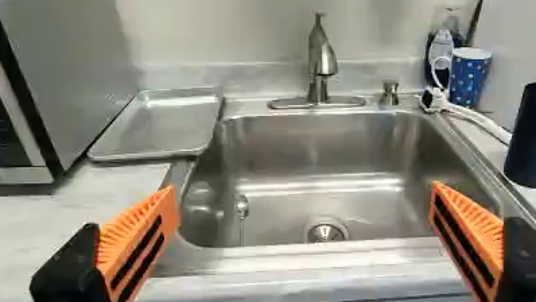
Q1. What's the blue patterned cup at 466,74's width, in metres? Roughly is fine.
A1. 0.08 m wide.

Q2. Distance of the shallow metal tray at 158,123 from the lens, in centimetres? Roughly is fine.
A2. Somewhere near 75 cm.

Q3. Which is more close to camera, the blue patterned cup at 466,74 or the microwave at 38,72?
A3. Looks like the microwave.

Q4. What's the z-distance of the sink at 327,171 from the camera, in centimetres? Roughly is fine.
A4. Looks like 88 cm.

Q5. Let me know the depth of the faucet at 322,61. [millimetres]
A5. Approximately 614 mm.

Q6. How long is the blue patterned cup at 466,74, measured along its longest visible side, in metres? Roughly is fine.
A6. Probably 0.14 m.

